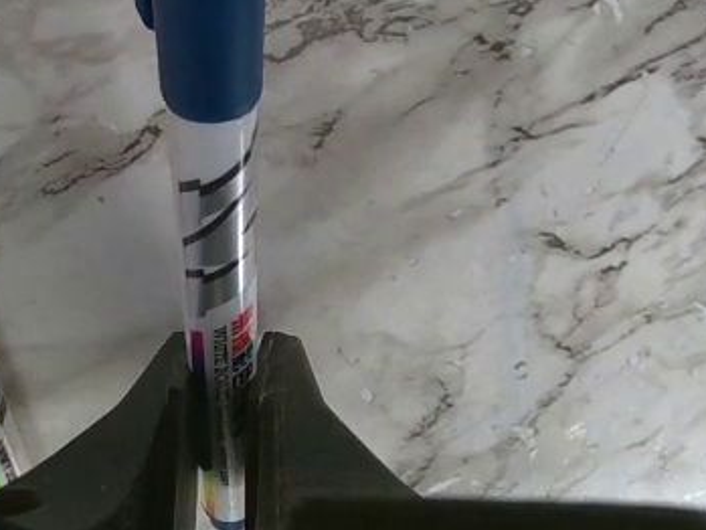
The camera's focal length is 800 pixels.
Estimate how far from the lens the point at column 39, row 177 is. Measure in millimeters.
The point at column 39, row 177 sits about 122 mm away.

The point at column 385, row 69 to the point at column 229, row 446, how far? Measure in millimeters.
68 mm or so.

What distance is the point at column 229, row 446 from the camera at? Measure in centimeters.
Estimated at 12.9 cm.

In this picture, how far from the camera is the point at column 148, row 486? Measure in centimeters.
Its depth is about 8.1 cm.

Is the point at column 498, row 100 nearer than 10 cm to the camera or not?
Nope.

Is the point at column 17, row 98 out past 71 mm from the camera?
Yep.

